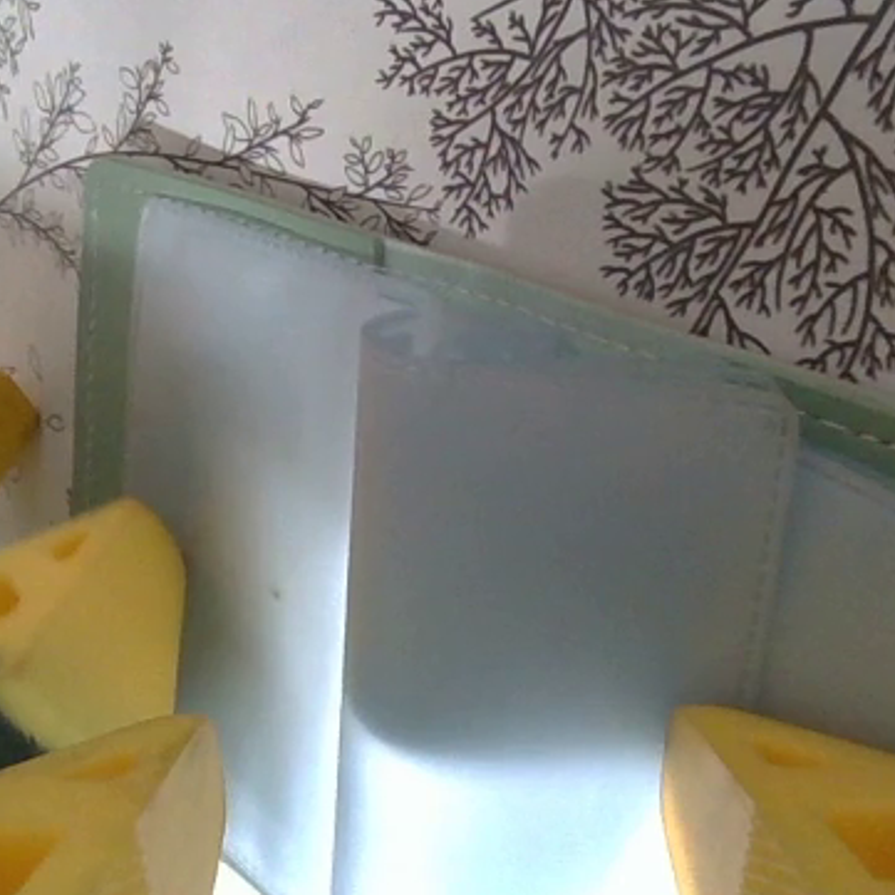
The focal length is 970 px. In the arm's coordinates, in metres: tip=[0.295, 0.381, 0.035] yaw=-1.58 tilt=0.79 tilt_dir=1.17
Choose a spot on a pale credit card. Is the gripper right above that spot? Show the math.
Pale credit card: pixel (551, 611)
Going straight down, the gripper lands at: (507, 718)
Offset right in the picture ≈ 0.004 m
Offset up in the picture ≈ 0.013 m
Picture right, in the arm's axes = (cos(yaw), sin(yaw)) = (cos(-1.58), sin(-1.58)) = (-0.009, -1.000)
Picture up, in the arm's axes = (-sin(yaw), cos(yaw)) = (1.000, -0.009)
Move = offset right × picture right + offset up × picture up = 0.004 × (-0.009, -1.000) + 0.013 × (1.000, -0.009) = (0.013, -0.004) m
Goal = tip + move = (0.295, 0.381) + (0.013, -0.004) = (0.308, 0.377) m
Distance to move = √(0.013² + (-0.004)²) = 0.014 m
Lined up (within 0.02 m)? 0.014 < 0.02, so yes
